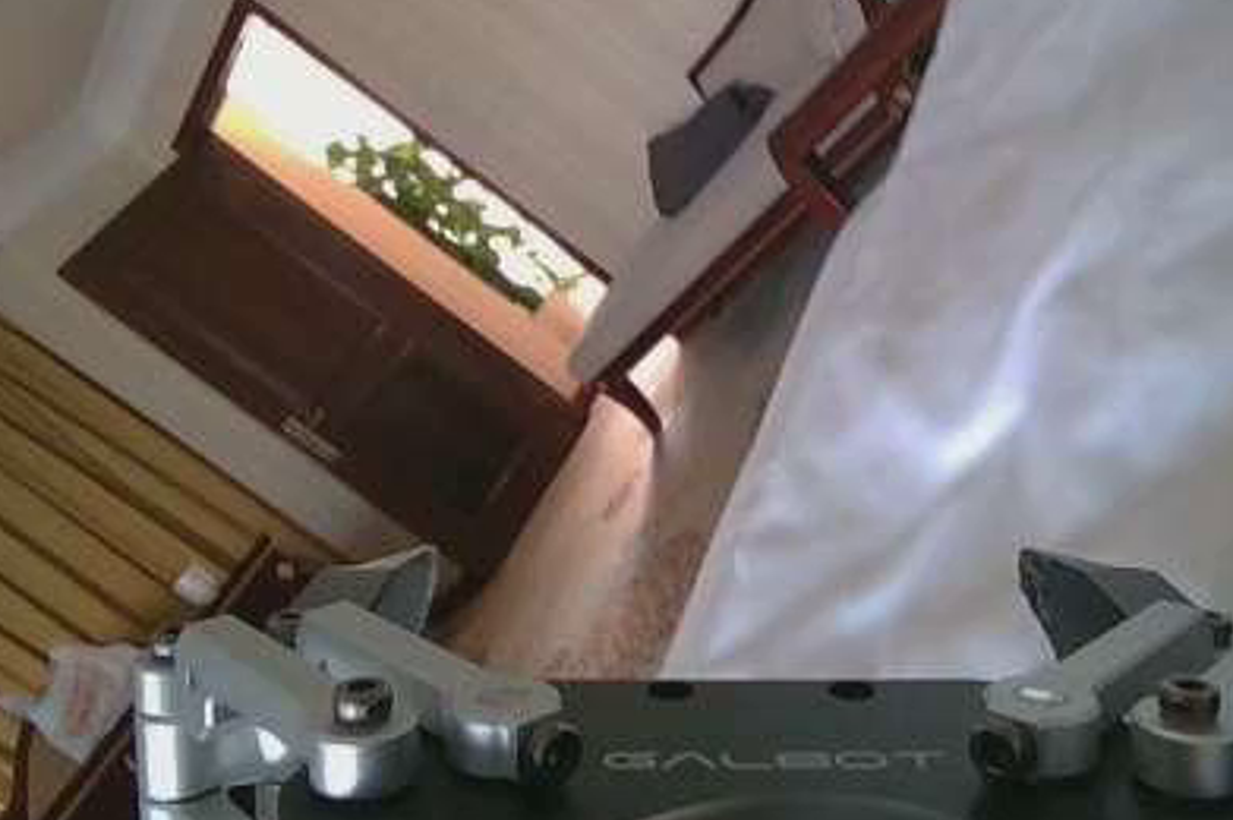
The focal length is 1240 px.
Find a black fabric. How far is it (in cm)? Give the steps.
Pixel: (689, 152)
Endpoints: (653, 189), (748, 83)
Size in pixels = sqrt((748 - 653)**2 + (189 - 83)**2) = 142 px
Physical size ~ 43.7 cm
Distance from the camera = focal length * physical size / size in pixels = 1240 * 43.7 / 142 = 381.6 cm
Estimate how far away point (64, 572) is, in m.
4.090
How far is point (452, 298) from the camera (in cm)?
508.7
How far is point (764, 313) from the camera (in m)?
3.749
